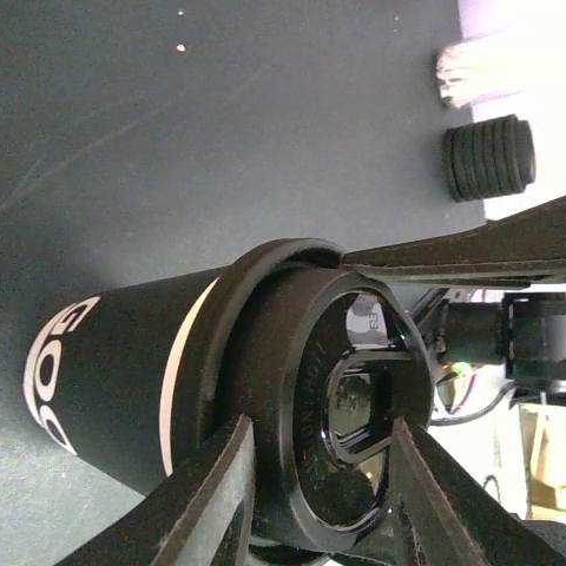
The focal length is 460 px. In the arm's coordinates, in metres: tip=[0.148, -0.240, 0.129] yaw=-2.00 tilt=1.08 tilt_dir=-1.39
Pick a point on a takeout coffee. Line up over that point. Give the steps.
Takeout coffee: pixel (130, 355)
Spot straight below the gripper: (298, 441)
Offset right in the image: about -0.011 m
Offset up in the image: about 0.017 m
Image right, in the arm's axes = (cos(yaw), sin(yaw)) = (cos(-2.00), sin(-2.00)) = (-0.416, -0.909)
Image up, in the arm's axes = (-sin(yaw), cos(yaw)) = (0.909, -0.416)
Move = offset right * image right + offset up * image up = -0.011 * (-0.416, -0.909) + 0.017 * (0.909, -0.416) = (0.020, 0.003) m
New position = tip + move = (0.148, -0.240) + (0.020, 0.003) = (0.168, -0.237) m
Length of the move = sqrt(0.020^2 + 0.003^2) = 0.02022 m
Lined up to begin with (within 0.02 m)? 0.02022 >= 0.02, so no
